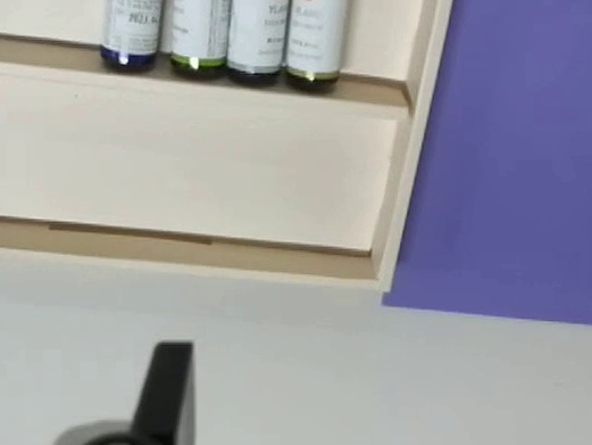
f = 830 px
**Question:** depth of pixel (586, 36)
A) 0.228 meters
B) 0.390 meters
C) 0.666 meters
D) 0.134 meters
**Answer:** B

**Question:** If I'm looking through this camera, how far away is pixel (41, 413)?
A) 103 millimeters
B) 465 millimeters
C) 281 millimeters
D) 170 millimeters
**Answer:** B

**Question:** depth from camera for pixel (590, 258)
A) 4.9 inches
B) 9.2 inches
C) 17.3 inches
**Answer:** C

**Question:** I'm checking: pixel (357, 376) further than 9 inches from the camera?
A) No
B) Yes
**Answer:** B

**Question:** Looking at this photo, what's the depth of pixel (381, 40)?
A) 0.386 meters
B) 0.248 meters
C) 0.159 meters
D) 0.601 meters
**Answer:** A

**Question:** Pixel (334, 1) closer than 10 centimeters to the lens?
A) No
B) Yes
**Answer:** A

